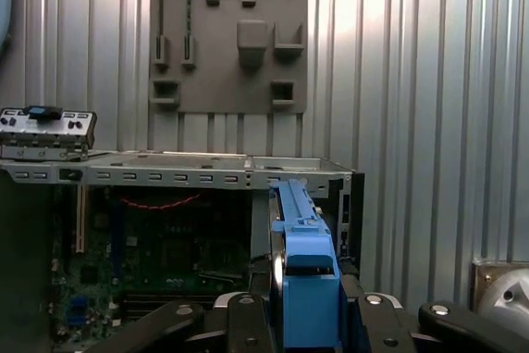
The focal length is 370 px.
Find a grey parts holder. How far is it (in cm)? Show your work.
Position in the image: (229, 6)
Edge pixels: (151, 28), (306, 31)
Size in the image = √((306 − 151)² + (31 − 28)²) = 155 px
True size ≈ 20.3 cm
Depth = focal length × true size ÷ size in the image = 370 × 20.3 ÷ 155 = 48.5 cm
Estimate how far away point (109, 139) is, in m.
0.48
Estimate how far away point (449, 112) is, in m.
0.52
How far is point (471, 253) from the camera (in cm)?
52.6
